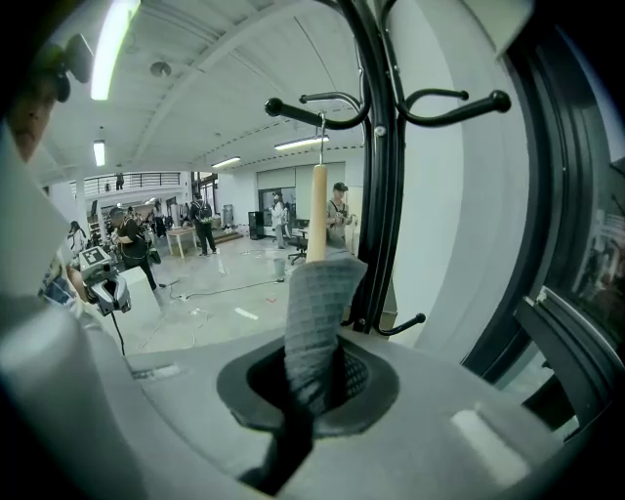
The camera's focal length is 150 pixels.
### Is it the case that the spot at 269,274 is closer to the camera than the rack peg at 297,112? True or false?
False.

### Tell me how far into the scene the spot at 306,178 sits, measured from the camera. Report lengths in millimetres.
4234 millimetres.

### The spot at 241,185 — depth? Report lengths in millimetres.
4824 millimetres.

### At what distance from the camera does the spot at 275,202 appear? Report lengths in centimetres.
379.7 centimetres.

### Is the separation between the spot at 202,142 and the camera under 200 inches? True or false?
True.

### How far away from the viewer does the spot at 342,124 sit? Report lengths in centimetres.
13.1 centimetres.

